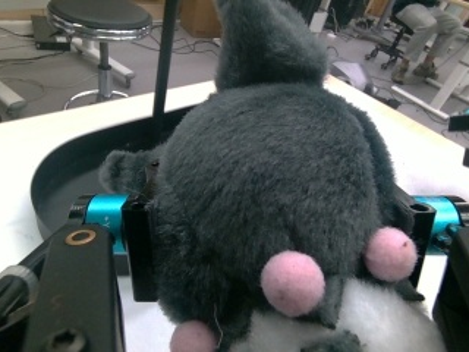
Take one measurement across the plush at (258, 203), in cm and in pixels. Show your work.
Physical span ≈ 6.6 cm
Edges: (153, 248), (385, 151)
Apparent span = √((385 - 153)² + (248 - 151)²) = 251 px
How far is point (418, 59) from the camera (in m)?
3.094
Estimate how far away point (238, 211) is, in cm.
7.2
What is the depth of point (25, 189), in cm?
28.1
